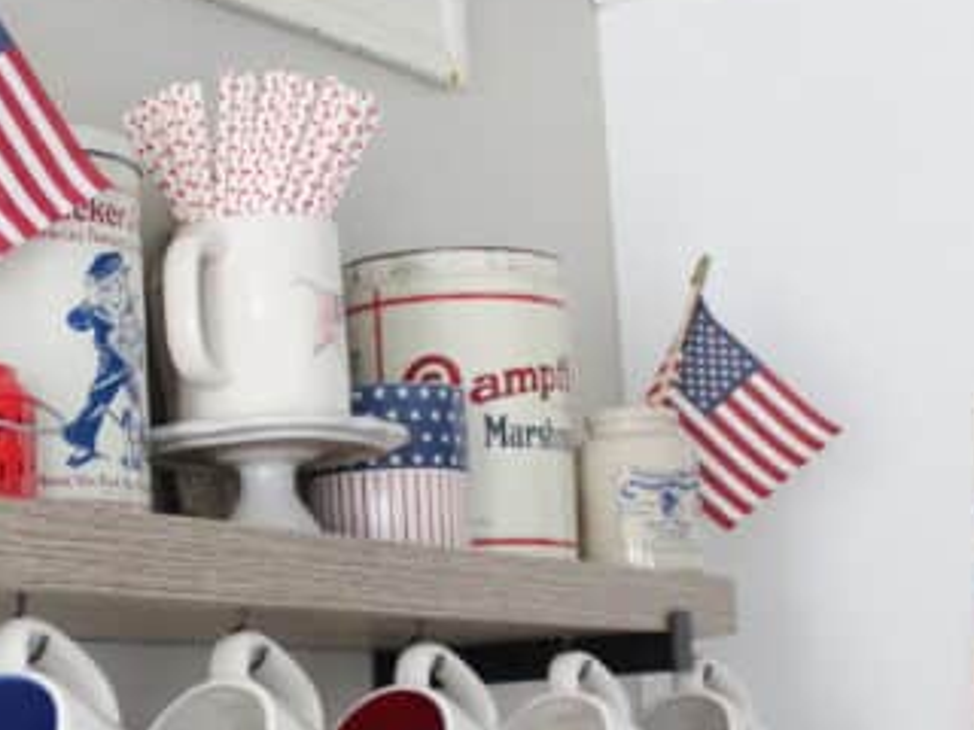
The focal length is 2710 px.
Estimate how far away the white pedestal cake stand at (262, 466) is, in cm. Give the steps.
Edge pixels: (153, 458), (401, 447)
Actual span ≈ 11.6 cm
Span in the image = √((401 - 153)² + (458 - 447)²) = 248 px
Depth = focal length × actual span / span in the image = 2710 × 11.6 / 248 = 126.8 cm
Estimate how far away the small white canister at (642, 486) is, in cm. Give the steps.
Edge pixels: (642, 402), (642, 570)
Actual span ≈ 9.7 cm
Span in the image = 570 - 402 = 168 px
Depth = focal length × actual span / span in the image = 2710 × 9.7 / 168 = 156.5 cm
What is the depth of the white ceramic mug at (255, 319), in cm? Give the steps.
Edge pixels: (255, 215), (255, 425)
Actual span ≈ 9.8 cm
Span in the image = 425 - 215 = 210 px
Depth = focal length × actual span / span in the image = 2710 × 9.8 / 210 = 126.5 cm
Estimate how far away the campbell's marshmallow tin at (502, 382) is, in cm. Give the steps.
Edge pixels: (488, 248), (488, 548)
Actual span ≈ 16.3 cm
Span in the image = 548 - 248 = 300 px
Depth = focal length × actual span / span in the image = 2710 × 16.3 / 300 = 147.2 cm
